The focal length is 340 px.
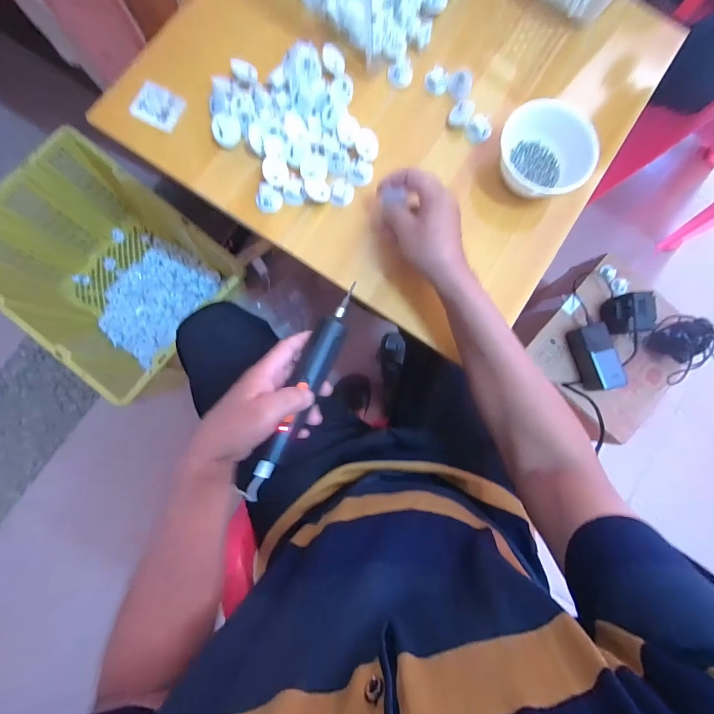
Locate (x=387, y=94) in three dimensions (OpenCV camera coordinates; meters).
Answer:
(0.041, -0.349, 0.456)

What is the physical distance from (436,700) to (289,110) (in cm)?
56.9

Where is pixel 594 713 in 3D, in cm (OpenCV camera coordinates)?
(11.3, 16.9, 16.3)

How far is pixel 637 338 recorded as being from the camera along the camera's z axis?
674 mm

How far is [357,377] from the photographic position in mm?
843

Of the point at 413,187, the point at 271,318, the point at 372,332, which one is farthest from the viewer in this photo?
the point at 372,332

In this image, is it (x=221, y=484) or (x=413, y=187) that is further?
(x=413, y=187)

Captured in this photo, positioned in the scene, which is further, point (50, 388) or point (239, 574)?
point (50, 388)

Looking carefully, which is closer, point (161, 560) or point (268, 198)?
point (161, 560)

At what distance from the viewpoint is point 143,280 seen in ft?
2.76

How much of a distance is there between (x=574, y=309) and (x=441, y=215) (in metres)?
0.52

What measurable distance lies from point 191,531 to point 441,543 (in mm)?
232

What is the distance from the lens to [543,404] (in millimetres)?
321

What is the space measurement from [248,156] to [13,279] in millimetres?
704

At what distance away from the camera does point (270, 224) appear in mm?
423

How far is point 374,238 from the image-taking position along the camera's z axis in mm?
433

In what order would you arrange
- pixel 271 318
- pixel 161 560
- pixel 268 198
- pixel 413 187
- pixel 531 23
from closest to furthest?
pixel 161 560
pixel 413 187
pixel 268 198
pixel 531 23
pixel 271 318

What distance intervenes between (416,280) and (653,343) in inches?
23.51

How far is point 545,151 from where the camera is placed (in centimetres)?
44.5

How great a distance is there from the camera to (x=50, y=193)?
737 mm

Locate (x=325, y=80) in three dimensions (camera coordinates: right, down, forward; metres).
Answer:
(-0.040, -0.352, 0.437)

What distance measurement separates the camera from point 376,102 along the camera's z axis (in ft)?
1.49

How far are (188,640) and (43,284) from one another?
88.5 cm
